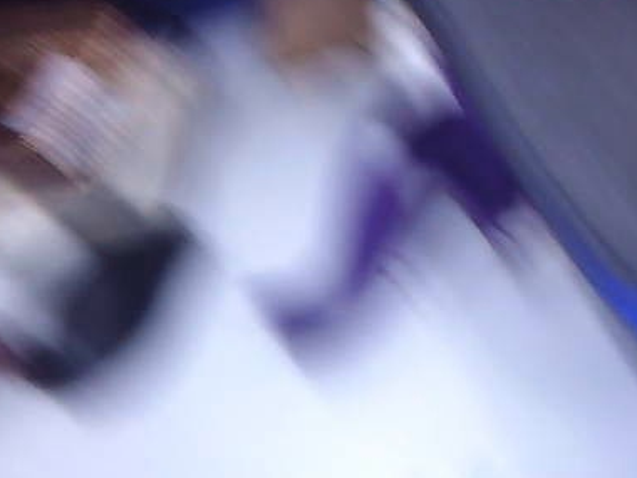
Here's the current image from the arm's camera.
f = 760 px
Say whether the spot at 225,244 sits closer to the lens than the spot at 366,89 does. Write 1 for yes and 0 for no.
Answer:
1
For the log: distance between the spot at 433,200 and the spot at 379,410 in centimetres?
Answer:
~13.0 centimeters
From the spot at 145,307, how far is the spot at 594,336 in centimetres?
Answer:
~26.0 centimeters
If I'm looking through this camera, how far away is the spot at 332,190 in centimetres?
Answer:
~50.5 centimeters
Is distance camera to the spot at 145,307 smaller than 20 centimeters? Write 1 for yes and 0 for no.
Answer:
0
Depth check: which is nearer the camera, the spot at 379,410 or the spot at 433,200?
Answer:
the spot at 379,410
Give me the range from the camera to the spot at 594,336. Measure in centimetres.
Answer:
~31.8 centimeters
